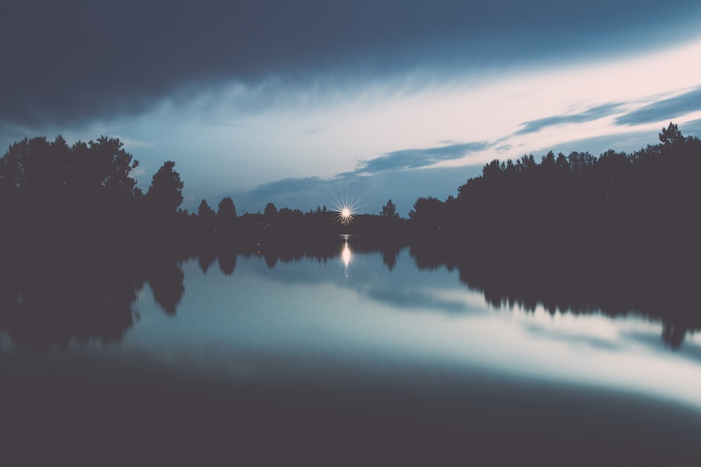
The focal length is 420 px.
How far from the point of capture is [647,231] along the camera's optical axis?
65.1 m

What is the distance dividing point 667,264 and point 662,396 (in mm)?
46099

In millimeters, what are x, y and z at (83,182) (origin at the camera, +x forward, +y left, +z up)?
(69125, 43719, 8366)

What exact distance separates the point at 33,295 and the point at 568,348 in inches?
1228

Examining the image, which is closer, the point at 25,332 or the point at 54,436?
the point at 54,436

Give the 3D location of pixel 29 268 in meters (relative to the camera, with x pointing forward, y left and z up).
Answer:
(45.50, 34.59, -3.77)

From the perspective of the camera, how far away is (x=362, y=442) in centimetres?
849

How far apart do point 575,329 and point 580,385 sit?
8463mm

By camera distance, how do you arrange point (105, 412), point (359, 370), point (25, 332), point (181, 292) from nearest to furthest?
point (105, 412), point (359, 370), point (25, 332), point (181, 292)

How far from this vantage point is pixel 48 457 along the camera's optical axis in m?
7.89

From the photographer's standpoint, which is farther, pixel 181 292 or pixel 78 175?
pixel 78 175

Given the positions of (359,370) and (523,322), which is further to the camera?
(523,322)

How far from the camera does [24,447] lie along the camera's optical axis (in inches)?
322

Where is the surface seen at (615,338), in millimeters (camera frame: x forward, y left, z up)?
(17953, -11236, -4464)

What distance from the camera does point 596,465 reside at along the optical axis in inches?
306

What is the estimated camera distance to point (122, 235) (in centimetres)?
7300

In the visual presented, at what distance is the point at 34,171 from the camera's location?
219 ft

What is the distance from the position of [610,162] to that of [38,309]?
291 feet

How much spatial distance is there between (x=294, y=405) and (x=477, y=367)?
6.52m

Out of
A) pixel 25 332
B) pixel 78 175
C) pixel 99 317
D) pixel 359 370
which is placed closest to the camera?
pixel 359 370

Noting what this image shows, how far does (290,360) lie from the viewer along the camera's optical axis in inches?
570

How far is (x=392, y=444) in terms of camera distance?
840cm

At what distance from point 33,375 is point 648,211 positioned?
75.6 meters
